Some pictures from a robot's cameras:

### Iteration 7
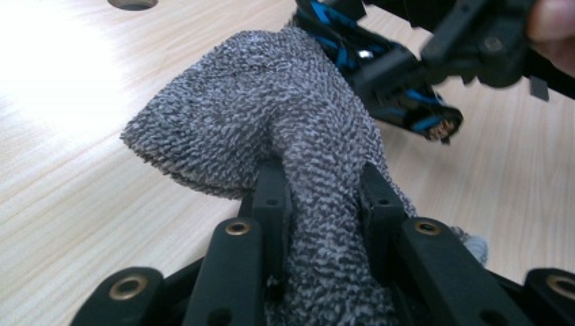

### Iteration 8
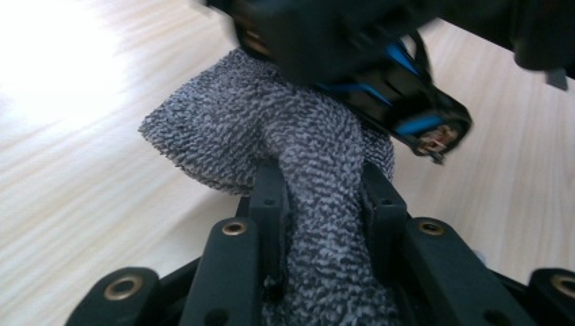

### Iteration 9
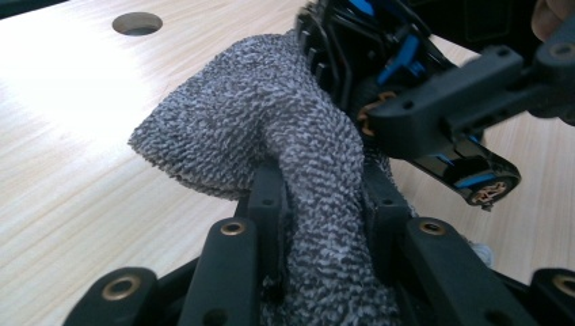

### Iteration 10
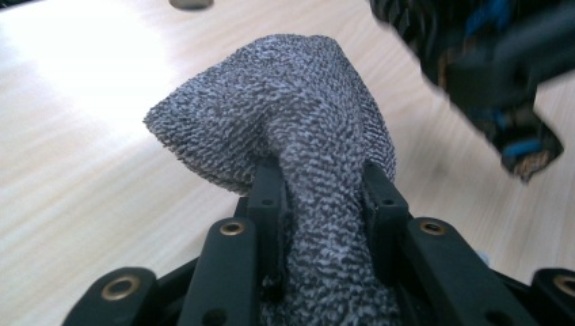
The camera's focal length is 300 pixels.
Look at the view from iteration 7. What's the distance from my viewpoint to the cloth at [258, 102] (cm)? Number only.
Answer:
9.8
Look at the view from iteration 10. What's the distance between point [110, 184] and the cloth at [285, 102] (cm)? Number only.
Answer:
15.8
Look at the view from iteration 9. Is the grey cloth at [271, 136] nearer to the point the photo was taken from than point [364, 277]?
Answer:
no
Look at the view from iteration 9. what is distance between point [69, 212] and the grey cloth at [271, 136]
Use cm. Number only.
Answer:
16.6
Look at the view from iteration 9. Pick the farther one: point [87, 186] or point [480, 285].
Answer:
point [87, 186]
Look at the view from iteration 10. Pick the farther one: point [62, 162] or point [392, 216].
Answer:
point [62, 162]
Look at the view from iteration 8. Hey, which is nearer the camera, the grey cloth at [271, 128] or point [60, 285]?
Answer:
grey cloth at [271, 128]
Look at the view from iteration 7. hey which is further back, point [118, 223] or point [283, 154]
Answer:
point [118, 223]
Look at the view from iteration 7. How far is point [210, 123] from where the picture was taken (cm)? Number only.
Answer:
10.2
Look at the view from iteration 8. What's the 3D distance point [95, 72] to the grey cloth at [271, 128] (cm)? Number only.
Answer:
18.7
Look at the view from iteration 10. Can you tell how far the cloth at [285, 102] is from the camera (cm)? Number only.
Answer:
8.5
